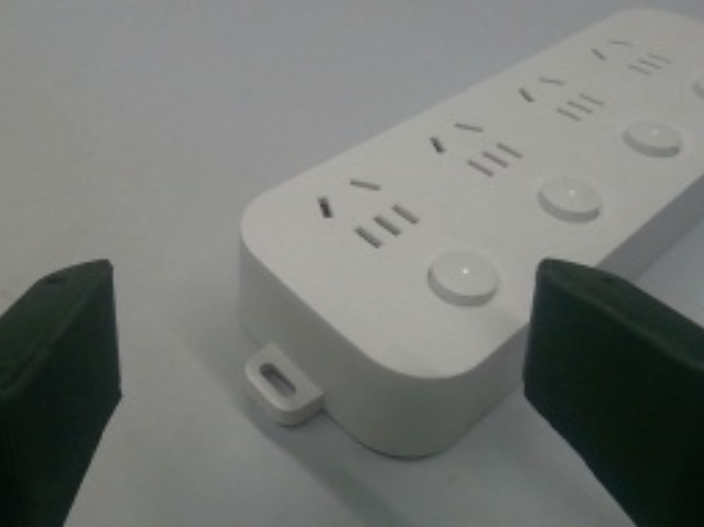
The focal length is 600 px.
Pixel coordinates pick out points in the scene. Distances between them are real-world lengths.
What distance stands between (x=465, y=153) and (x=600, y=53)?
0.266 ft

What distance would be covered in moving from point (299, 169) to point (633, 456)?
0.482 feet

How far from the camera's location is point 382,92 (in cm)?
24.6

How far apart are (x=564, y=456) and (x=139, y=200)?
14.0 cm

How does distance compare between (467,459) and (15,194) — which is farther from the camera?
(15,194)

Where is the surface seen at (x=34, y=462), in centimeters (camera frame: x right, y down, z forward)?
(-3.5, 2.2, 6.2)

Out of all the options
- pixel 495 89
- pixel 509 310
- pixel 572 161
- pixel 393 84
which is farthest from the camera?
pixel 393 84

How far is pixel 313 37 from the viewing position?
27.5cm

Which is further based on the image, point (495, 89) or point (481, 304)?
point (495, 89)

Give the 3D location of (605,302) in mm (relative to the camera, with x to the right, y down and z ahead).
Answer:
(34, 5, 87)

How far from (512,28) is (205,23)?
5.65 inches

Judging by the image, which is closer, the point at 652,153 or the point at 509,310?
the point at 509,310

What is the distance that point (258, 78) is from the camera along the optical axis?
0.807ft

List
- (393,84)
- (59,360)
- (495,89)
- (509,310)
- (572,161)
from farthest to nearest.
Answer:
(393,84) → (495,89) → (572,161) → (509,310) → (59,360)

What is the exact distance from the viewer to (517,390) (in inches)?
6.00

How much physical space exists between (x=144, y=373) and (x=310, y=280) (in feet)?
0.17

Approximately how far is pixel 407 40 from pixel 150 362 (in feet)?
0.65

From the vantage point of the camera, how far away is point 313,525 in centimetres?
12.4

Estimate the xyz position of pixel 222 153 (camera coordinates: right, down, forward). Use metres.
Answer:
(-0.046, -0.039, 0.209)

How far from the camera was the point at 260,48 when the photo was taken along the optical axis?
265 mm

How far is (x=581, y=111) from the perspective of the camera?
0.19 m

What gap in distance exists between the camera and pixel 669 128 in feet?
0.59

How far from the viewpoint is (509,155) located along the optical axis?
16.7 centimetres
